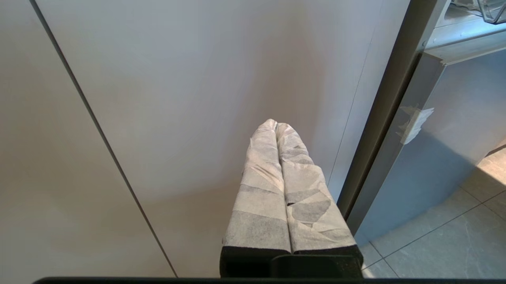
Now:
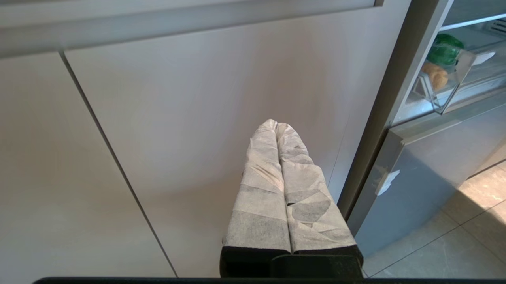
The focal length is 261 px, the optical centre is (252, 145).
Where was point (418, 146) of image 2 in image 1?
[460, 72]
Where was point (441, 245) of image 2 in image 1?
[462, 223]
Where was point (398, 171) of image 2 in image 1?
[432, 109]
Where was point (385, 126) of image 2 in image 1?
[418, 48]
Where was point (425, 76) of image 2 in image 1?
out of view
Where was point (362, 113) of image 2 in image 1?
[391, 26]
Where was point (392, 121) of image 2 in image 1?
[426, 43]
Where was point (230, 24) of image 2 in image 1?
out of view
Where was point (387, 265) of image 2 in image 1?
[403, 245]
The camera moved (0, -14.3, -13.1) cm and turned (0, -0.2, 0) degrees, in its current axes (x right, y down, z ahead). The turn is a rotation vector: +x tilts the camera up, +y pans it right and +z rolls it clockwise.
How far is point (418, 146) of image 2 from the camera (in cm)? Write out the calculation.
Match in image 1: (460, 72)
Lens distortion: small
Without the rotation = (460, 72) rotated by (0, 0.2, 0) degrees = (461, 72)
Parallax in y = 72 − 146 = -74 px
Pixels from centre = 72 − 145 = -73 px
Depth = (focal length × move down − pixels from centre × move ahead) ÷ parallax = (261 × (-14.3) − (-73) × (-13.1)) ÷ (-74) = (-3732.3 − 956.3) ÷ (-74) = -4688.6 ÷ (-74) = 63.4 cm
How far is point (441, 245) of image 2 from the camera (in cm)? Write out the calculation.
Match in image 1: (462, 223)
Lens distortion: small
Without the rotation = (462, 223) rotated by (0, 0.2, 0) degrees = (464, 223)
Parallax in x = 464 − 441 = 23 px
Pixels from centre = 464 − 252 = 212 px
Depth = (focal length × move right − pixels from centre × move ahead) ÷ parallax = (261 × 0 − 212 × (-13.1)) ÷ 23 = (0 − (-2777.2)) ÷ 23 = 2777.2 ÷ 23 = 120.7 cm
